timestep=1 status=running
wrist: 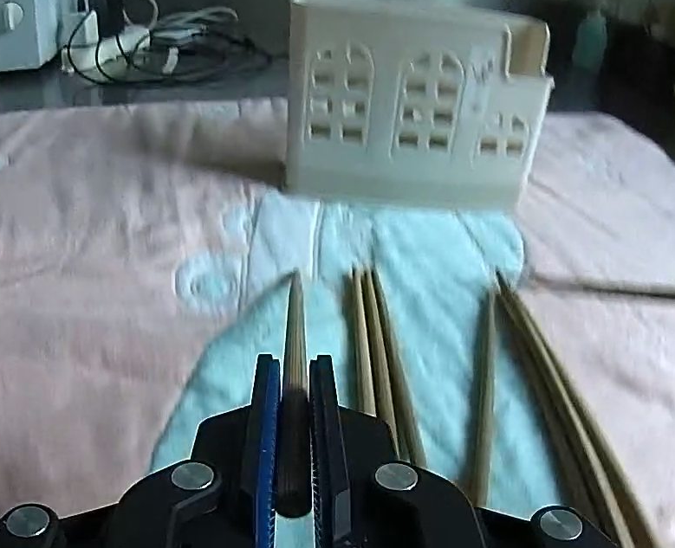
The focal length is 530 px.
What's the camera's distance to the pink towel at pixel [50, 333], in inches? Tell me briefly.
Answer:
The pink towel at pixel [50, 333] sits about 9.9 inches away.
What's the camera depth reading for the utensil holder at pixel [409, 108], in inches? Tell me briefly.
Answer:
Approximately 14.0 inches.
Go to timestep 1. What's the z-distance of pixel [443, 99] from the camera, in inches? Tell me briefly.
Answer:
I'd say 13.7 inches.
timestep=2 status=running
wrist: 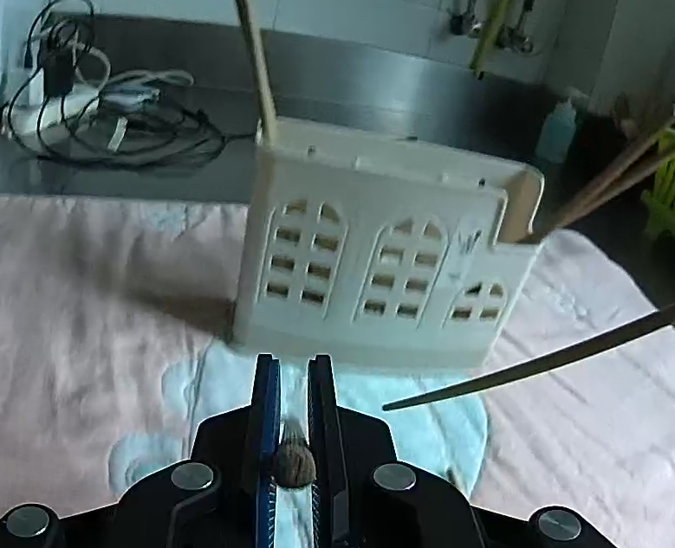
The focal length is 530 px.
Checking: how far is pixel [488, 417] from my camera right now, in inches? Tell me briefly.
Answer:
It's roughly 13.7 inches from the lens.
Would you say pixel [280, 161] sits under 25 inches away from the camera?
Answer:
Yep
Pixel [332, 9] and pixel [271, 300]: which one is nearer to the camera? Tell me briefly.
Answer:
Pixel [271, 300], it seems.
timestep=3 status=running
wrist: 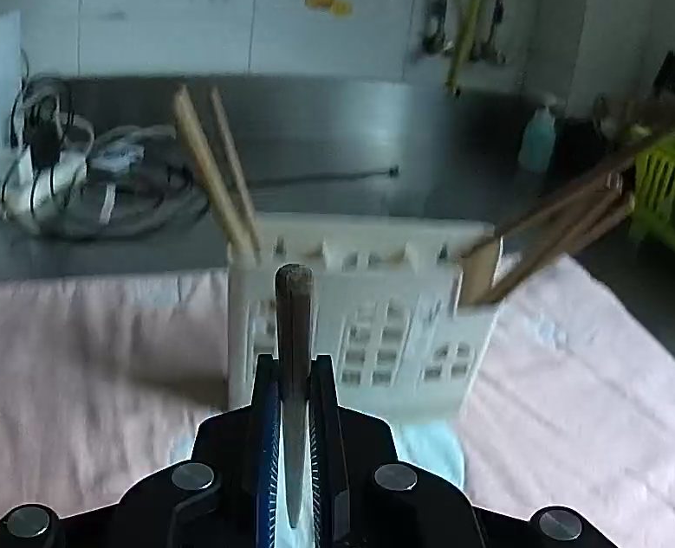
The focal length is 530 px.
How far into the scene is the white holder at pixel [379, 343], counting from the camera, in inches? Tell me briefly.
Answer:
It's 14.0 inches away.
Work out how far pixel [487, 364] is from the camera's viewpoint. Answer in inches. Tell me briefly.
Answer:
18.9 inches.
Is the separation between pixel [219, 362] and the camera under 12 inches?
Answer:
Nope
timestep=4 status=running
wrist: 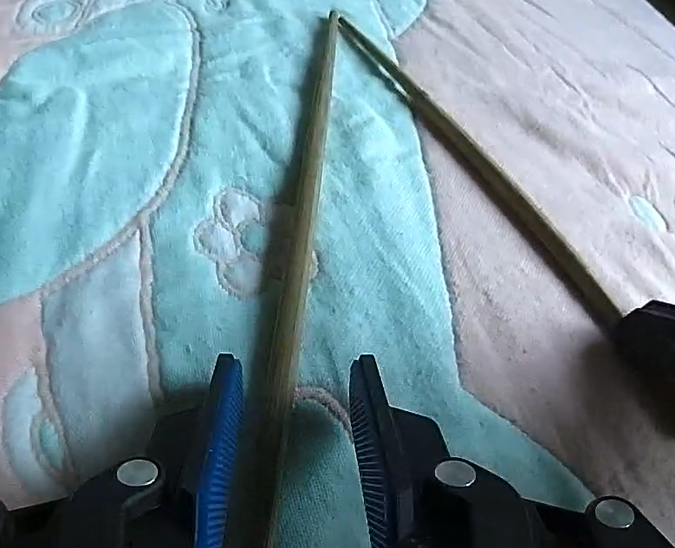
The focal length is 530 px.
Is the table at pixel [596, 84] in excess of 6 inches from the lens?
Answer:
Yep
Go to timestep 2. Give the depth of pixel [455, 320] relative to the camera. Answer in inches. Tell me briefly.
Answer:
13.9 inches.
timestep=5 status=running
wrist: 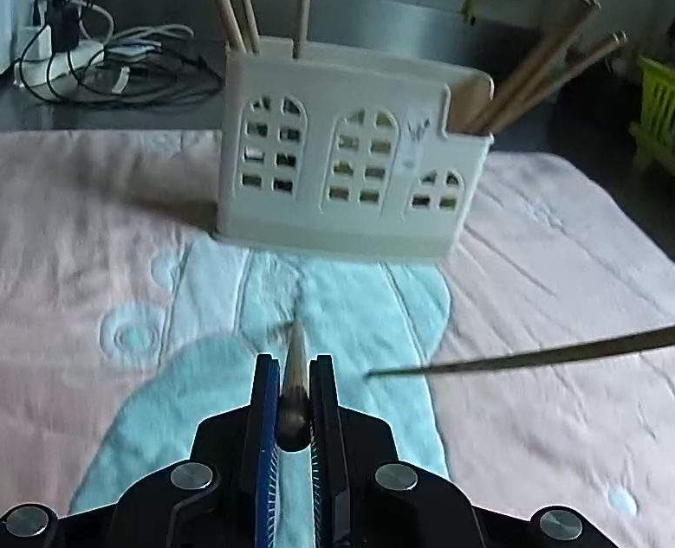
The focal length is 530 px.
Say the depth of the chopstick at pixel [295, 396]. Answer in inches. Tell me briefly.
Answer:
It's 4.7 inches away.
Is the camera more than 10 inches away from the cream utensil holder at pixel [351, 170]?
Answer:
Yep
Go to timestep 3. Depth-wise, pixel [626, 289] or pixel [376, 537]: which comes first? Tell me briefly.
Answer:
Pixel [376, 537] is in front.
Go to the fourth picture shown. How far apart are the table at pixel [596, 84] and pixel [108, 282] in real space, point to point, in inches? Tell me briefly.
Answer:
Estimated: 10.9 inches.
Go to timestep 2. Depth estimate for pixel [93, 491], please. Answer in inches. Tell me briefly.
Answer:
9.1 inches from the camera.
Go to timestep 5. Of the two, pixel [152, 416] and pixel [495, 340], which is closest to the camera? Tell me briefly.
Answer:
Pixel [152, 416] is closer.
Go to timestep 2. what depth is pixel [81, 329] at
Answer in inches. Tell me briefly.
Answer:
12.7 inches from the camera.
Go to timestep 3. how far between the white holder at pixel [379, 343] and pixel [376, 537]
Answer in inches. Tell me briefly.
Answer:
Estimated: 11.2 inches.
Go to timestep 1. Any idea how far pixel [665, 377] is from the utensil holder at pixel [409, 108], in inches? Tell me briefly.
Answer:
9.6 inches or so.
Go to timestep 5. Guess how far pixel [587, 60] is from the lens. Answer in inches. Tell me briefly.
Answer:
Looks like 12.4 inches.
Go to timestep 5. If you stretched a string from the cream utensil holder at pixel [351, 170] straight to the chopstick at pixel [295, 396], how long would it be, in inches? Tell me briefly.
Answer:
About 10.4 inches apart.
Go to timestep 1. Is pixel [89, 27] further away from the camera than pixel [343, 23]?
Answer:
Yep
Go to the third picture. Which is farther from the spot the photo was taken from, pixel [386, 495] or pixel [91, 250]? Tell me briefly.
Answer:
Pixel [91, 250] is the farther one.
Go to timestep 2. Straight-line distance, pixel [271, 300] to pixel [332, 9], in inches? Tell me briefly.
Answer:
It's about 31.7 inches.
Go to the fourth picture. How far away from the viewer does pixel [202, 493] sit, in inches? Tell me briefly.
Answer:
The depth is 2.9 inches.
